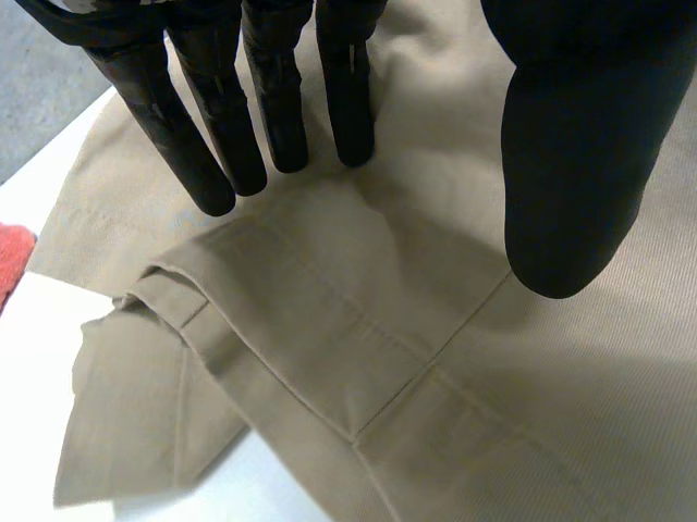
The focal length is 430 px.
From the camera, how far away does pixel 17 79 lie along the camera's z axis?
0.541 metres

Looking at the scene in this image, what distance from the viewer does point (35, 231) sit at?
366 millimetres

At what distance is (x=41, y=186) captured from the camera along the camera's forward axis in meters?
0.448

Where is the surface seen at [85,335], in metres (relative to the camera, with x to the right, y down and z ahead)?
(-0.143, 0.038, 0.229)

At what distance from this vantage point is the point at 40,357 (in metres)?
0.235

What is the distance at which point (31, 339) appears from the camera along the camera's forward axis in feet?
0.820

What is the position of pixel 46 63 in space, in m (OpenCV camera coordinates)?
(-0.397, -0.264, 0.555)

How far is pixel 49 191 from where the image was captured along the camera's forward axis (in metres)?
0.422

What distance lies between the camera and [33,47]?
0.541 m

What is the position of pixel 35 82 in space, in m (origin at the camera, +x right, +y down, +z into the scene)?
(-0.411, -0.239, 0.554)

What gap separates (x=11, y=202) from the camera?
470mm

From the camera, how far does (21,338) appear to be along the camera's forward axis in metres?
0.256
